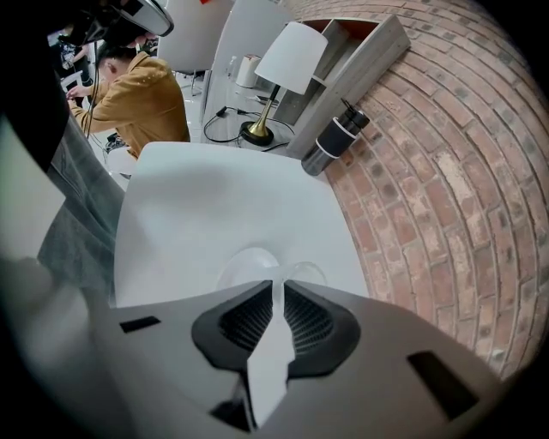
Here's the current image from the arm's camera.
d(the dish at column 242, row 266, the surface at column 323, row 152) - 373 millimetres
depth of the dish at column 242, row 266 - 221 millimetres
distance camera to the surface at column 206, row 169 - 274 millimetres
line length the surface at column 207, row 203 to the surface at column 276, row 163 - 247 millimetres
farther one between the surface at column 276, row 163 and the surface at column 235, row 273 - the surface at column 276, row 163
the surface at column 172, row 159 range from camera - 244 millimetres
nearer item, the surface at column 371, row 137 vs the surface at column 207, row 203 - the surface at column 207, row 203
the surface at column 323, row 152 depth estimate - 353 millimetres
